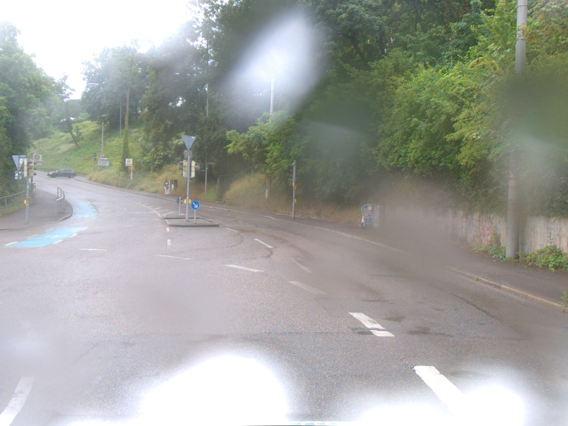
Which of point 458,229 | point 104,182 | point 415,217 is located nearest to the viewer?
point 458,229

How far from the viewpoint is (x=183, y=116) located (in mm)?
51848

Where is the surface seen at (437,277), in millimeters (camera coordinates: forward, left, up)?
(12467, -3344, -1326)

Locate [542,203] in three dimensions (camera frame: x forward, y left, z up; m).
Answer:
(14.23, -6.44, 0.22)

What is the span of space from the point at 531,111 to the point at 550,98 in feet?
4.80

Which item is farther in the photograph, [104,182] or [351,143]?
[104,182]

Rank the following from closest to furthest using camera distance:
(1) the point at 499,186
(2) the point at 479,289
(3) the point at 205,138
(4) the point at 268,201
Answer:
1. (2) the point at 479,289
2. (1) the point at 499,186
3. (4) the point at 268,201
4. (3) the point at 205,138

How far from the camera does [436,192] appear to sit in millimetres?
21437

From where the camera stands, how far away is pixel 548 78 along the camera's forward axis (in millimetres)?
15430

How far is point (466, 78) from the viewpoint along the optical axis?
673 inches

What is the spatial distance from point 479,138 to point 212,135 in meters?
38.1

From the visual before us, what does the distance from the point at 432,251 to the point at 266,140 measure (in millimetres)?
25581

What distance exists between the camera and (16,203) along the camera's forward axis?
34.9 m

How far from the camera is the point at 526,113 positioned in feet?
45.7

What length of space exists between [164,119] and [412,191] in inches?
1357

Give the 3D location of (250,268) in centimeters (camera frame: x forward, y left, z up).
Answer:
(1319, 77, -121)

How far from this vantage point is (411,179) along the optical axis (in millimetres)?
22604

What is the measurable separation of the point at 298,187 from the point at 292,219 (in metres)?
3.47

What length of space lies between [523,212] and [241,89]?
136ft

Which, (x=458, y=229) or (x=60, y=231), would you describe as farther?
(x=60, y=231)

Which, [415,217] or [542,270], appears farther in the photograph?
[415,217]

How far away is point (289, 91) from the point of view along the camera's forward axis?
33122 millimetres

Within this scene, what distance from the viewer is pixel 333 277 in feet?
40.1
